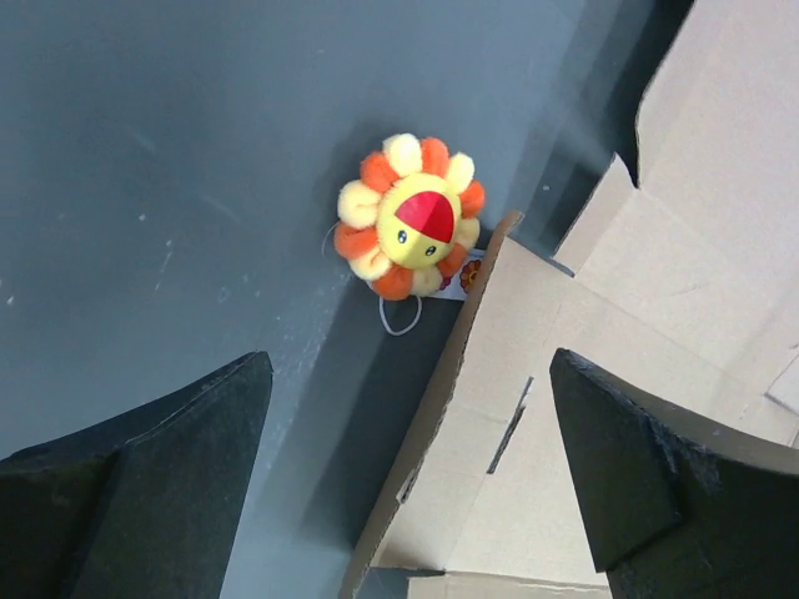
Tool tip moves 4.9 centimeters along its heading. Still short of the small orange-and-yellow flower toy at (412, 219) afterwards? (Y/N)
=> Y
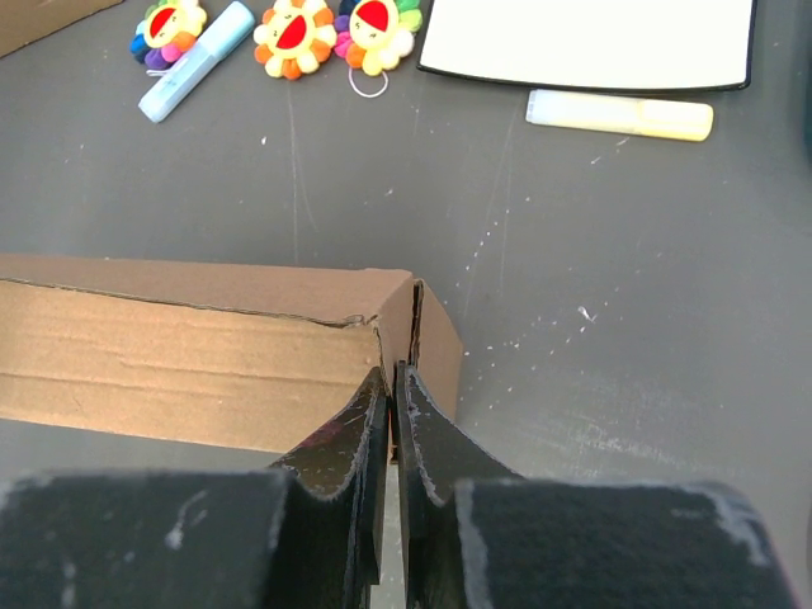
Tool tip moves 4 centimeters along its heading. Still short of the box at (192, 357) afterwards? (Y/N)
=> N
